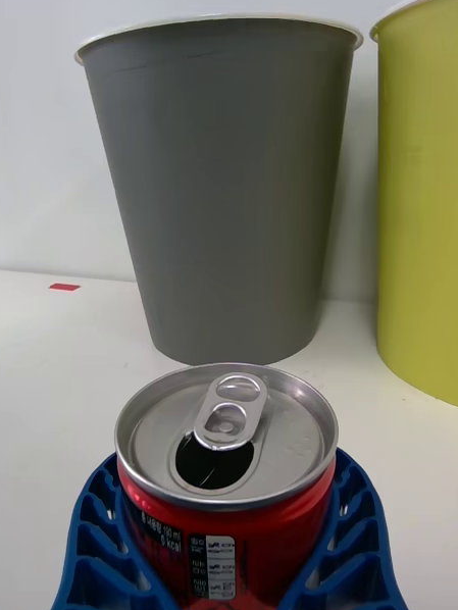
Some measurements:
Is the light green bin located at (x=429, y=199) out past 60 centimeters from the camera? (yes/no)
No
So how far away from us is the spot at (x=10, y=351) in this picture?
About 36.4 centimeters
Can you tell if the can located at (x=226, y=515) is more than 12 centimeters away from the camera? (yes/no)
No
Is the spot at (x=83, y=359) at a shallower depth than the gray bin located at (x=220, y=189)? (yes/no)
No
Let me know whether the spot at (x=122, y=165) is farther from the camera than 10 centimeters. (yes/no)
Yes
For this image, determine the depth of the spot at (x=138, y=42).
About 22.2 centimeters
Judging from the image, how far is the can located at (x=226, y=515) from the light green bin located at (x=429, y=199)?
About 21.2 centimeters
